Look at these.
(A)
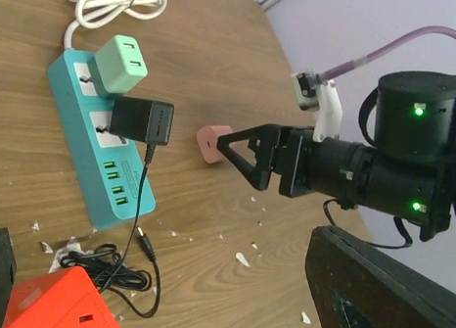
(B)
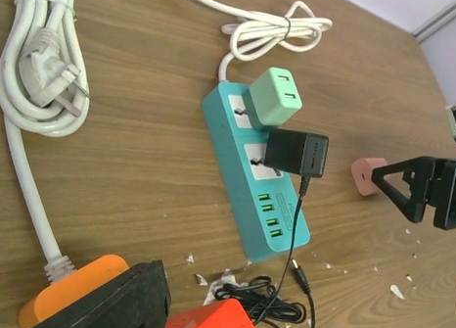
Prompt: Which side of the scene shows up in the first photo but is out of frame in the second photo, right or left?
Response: right

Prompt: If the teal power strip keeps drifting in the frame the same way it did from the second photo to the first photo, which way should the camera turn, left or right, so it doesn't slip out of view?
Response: left

